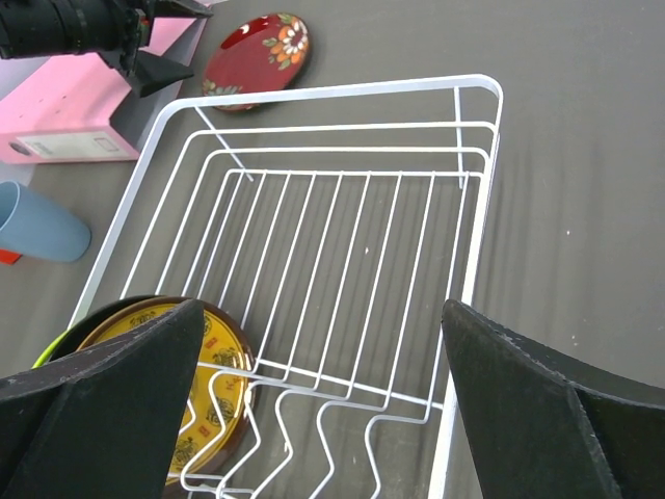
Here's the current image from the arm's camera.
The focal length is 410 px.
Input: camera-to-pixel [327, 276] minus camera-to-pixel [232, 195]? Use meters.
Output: -0.083 m
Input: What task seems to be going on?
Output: Dishes seem to be being loaded into a white wire rack.
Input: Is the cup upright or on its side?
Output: On its side
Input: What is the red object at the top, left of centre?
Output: A plate with a flower design
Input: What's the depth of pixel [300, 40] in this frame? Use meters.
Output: 0.509 m
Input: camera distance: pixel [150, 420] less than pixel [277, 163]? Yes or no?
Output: yes
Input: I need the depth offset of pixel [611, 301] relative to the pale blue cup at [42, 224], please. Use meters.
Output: -0.175 m
